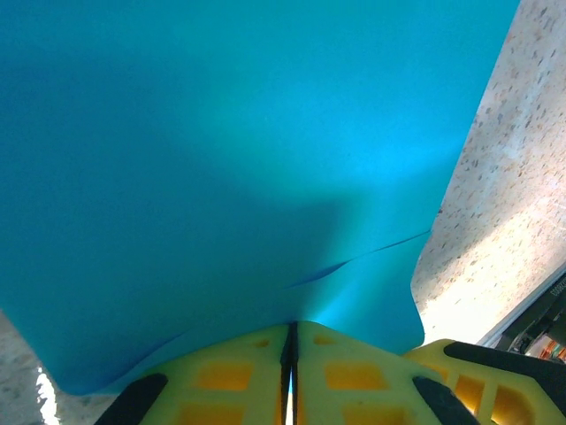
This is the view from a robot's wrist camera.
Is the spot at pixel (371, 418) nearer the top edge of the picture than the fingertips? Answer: no
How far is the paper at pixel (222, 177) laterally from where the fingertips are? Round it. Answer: 1 centimeter left
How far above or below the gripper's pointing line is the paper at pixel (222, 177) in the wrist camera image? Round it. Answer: 5 centimeters up
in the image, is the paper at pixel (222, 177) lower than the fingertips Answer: no
